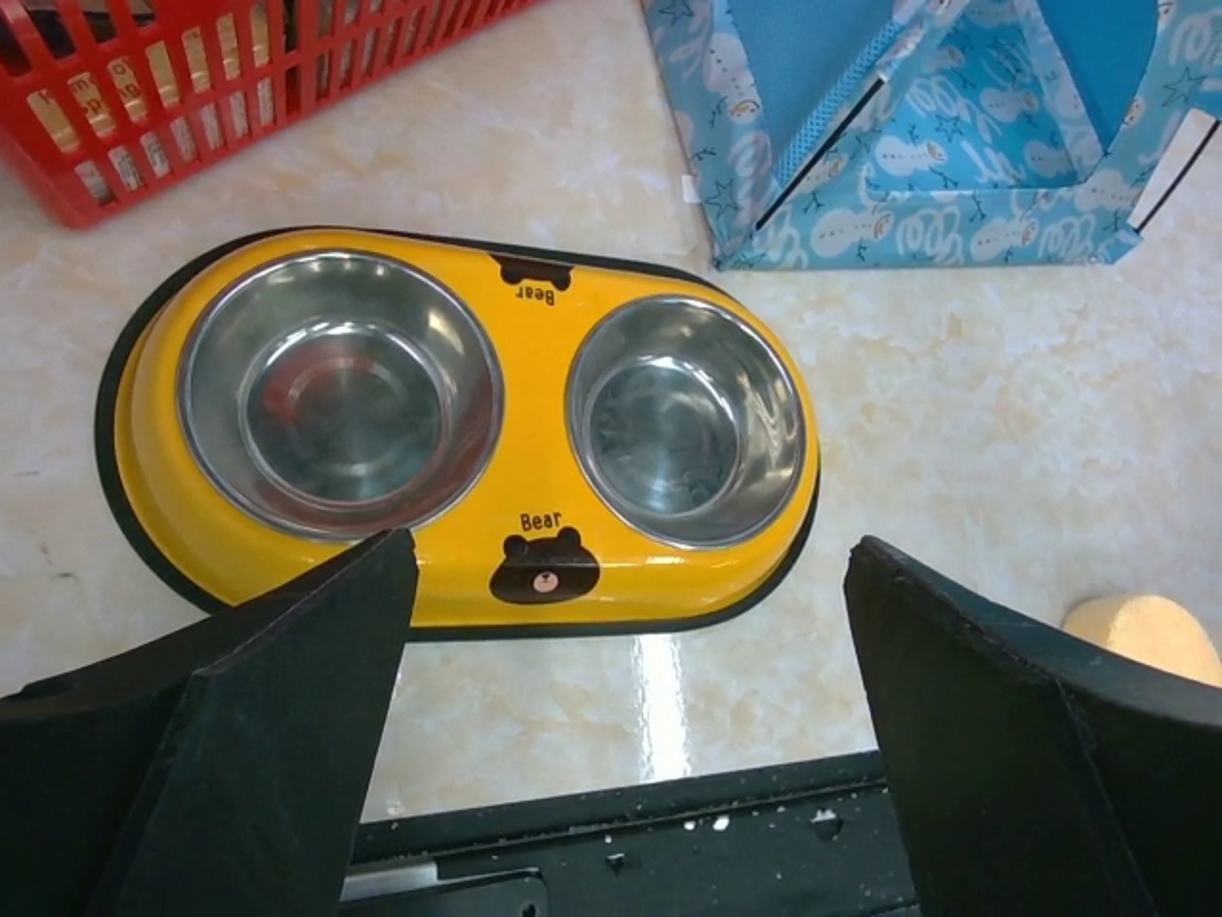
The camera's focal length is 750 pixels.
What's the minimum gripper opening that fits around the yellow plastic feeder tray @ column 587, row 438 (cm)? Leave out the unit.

20

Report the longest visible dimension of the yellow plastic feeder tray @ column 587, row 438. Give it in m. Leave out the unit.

0.36

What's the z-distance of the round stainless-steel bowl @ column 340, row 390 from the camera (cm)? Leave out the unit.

37

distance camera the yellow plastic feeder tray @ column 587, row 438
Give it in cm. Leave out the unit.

39

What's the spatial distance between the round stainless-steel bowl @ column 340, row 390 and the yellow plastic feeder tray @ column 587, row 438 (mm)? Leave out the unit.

125

